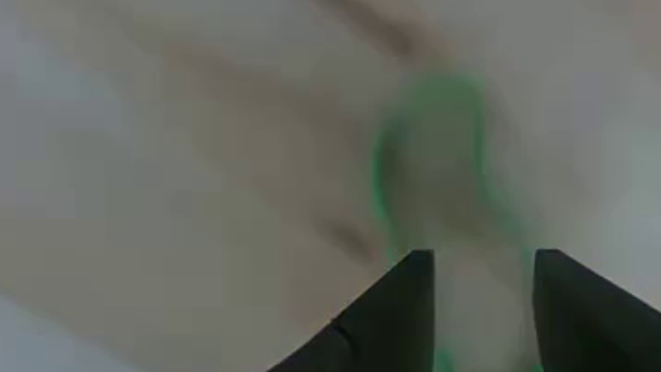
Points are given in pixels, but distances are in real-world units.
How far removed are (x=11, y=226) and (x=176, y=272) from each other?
0.030 metres

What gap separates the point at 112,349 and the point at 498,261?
79 millimetres

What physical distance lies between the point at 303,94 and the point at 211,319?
4.9 cm

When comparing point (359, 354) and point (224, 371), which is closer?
point (359, 354)

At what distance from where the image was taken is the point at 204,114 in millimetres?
114

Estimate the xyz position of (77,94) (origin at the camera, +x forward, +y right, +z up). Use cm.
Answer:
(11.3, -4.4, 1.6)

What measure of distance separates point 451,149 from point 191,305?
6.0cm

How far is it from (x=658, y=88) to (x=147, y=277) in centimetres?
10.8

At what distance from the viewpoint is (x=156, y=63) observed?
11.2cm

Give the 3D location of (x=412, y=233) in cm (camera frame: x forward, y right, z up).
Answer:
(12.0, 1.7, -1.0)

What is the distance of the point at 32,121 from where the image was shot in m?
0.114

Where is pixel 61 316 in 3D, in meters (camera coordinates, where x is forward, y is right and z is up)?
(0.124, -0.051, -0.025)

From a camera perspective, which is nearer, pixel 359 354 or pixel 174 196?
pixel 359 354

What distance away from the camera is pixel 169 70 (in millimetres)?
112

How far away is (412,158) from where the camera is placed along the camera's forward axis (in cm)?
11.6

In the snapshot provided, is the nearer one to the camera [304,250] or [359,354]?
[359,354]

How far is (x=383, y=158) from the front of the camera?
116mm

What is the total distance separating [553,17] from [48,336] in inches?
4.53

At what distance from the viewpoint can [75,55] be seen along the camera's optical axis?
11.1cm

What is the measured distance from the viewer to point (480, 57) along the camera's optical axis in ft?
0.364

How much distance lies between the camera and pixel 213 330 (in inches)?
4.93
